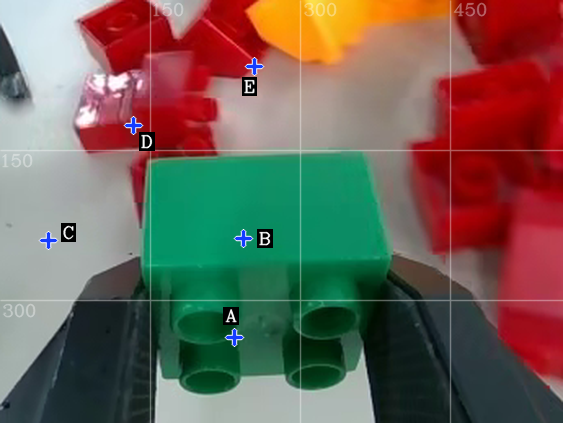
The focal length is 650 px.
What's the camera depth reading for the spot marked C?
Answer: 226 mm
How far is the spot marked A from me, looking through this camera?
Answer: 97 mm
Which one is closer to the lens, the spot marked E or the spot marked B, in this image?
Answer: the spot marked B
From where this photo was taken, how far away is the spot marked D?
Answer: 230 mm
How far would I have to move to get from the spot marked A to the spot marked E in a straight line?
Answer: 176 mm
